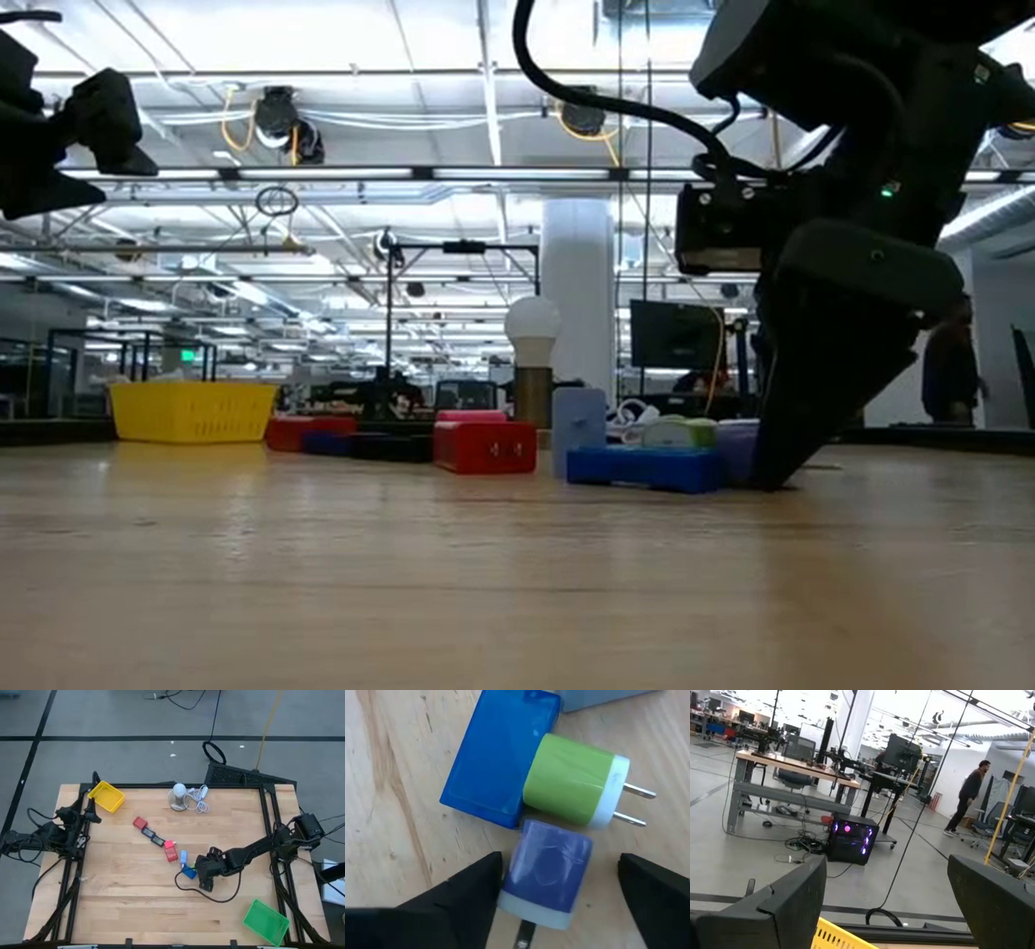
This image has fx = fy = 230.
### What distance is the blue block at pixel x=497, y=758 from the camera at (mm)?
96 millimeters

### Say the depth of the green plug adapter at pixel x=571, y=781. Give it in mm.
85 millimeters

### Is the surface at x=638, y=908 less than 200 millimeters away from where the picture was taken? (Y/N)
Y

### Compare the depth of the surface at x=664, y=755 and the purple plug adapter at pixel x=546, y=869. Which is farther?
The surface at x=664, y=755

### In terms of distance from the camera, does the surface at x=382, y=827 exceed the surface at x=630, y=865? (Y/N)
Y

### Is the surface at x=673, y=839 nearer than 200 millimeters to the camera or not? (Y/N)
Y

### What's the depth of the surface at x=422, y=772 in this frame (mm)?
118 millimeters

